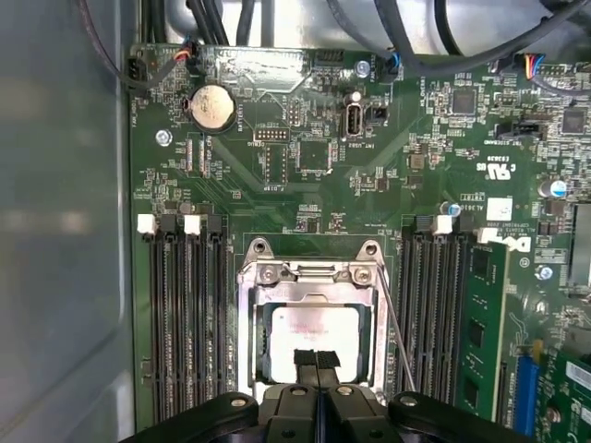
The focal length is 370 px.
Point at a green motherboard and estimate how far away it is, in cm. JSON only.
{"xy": [315, 163], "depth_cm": 18.2}
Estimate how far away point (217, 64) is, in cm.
17.5
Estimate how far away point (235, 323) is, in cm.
18.6
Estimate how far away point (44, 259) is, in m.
0.118
